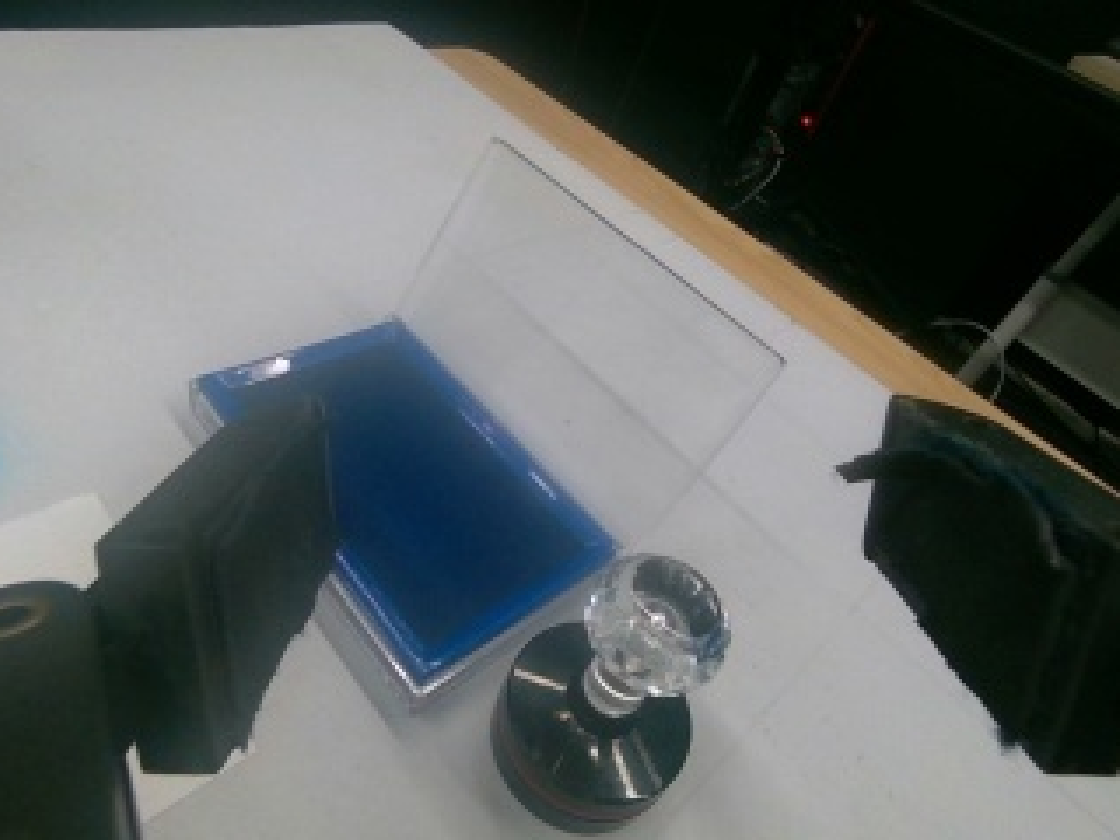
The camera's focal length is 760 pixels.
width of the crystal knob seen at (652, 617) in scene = 1.3 inches
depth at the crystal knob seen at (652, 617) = 6.7 inches
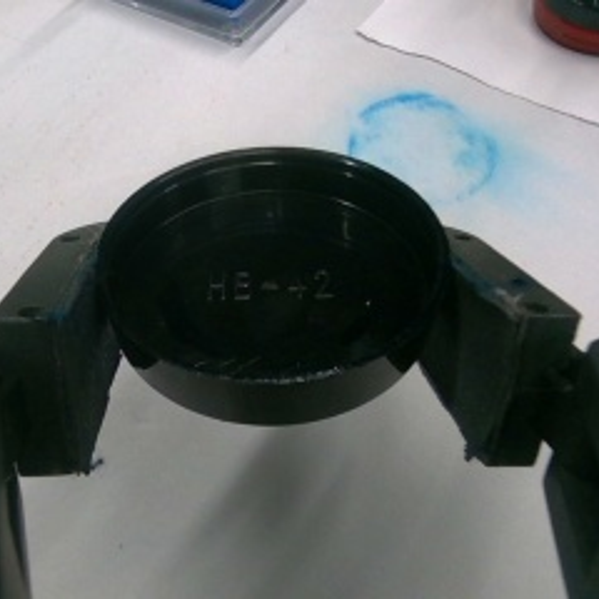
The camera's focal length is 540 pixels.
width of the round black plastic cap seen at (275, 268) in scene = 2.3 inches
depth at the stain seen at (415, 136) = 6.9 inches
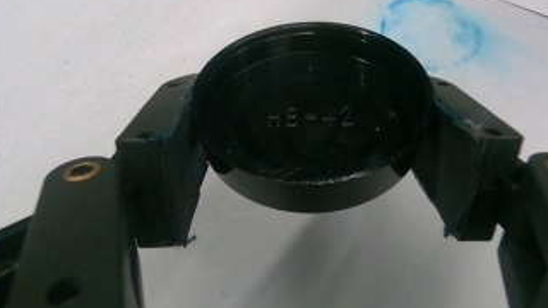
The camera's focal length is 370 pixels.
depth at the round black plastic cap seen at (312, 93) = 4.2 inches
